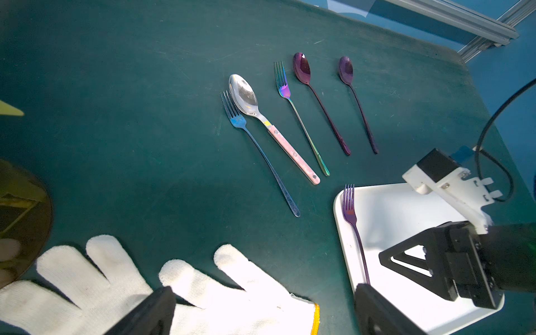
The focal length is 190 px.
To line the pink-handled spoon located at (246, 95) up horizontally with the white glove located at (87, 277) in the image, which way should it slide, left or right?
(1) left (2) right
(1)
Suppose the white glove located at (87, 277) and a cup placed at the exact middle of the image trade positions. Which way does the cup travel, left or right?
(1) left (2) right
(1)
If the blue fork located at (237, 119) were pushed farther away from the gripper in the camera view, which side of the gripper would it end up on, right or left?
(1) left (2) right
(1)
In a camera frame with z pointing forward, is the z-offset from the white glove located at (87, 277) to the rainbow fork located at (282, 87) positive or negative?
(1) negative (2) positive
(2)
